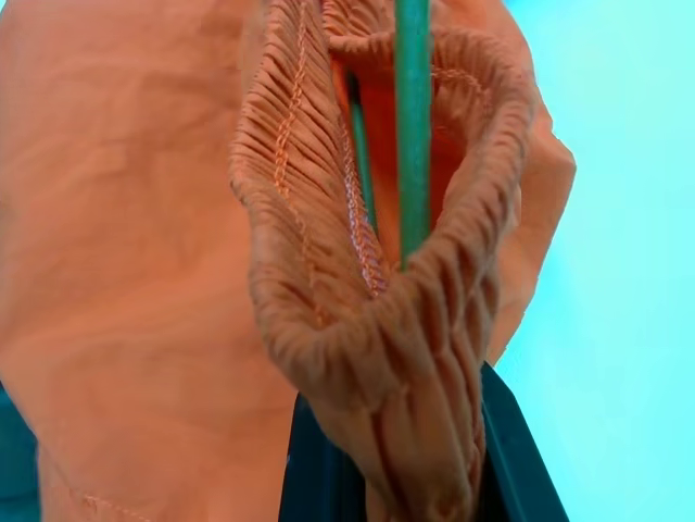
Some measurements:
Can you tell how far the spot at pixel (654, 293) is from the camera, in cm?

About 21.0 cm

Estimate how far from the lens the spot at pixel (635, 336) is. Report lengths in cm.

About 20.2 cm

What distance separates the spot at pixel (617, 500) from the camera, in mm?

About 182 mm

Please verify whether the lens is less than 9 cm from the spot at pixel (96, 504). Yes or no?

No

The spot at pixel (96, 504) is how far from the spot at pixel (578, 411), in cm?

About 18.8 cm

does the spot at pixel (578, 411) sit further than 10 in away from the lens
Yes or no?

No

